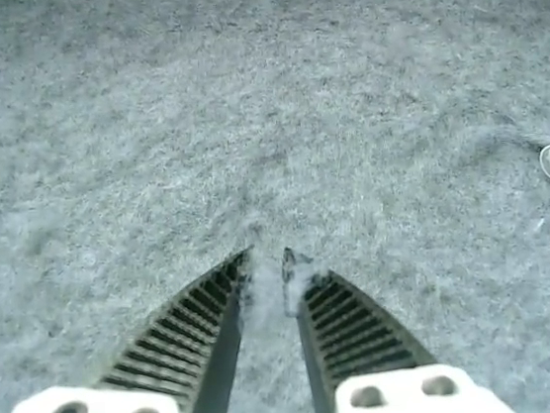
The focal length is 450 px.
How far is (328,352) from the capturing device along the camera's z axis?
0.09 metres

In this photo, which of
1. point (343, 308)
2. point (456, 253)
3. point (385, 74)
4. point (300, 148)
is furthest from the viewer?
point (385, 74)

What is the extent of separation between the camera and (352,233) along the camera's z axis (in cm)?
19.6

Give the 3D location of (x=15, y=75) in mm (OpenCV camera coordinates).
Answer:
(-137, -69, 237)

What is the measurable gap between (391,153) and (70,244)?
5.95 inches

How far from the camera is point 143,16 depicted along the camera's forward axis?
0.839 ft

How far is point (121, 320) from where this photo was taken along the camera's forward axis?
181 millimetres

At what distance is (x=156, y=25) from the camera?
25.3cm

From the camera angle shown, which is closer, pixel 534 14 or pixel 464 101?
pixel 464 101

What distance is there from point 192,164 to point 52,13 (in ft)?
0.45

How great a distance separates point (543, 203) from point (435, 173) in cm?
4.9

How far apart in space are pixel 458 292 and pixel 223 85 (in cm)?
15.0

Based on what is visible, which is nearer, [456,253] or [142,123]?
[456,253]

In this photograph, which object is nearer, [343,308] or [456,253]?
[343,308]

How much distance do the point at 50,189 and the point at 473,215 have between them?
0.630 feet

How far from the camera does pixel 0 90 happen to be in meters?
0.23

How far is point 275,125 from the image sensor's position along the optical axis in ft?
0.73

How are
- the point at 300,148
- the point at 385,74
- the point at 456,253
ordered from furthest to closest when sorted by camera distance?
the point at 385,74 > the point at 300,148 > the point at 456,253

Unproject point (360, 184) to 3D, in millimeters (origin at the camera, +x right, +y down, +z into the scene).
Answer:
(40, -10, 206)

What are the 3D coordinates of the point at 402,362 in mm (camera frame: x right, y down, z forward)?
(25, 30, 88)

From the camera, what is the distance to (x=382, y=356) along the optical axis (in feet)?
0.30

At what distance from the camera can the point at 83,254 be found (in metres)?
0.19

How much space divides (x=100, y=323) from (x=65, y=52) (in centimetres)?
15.2
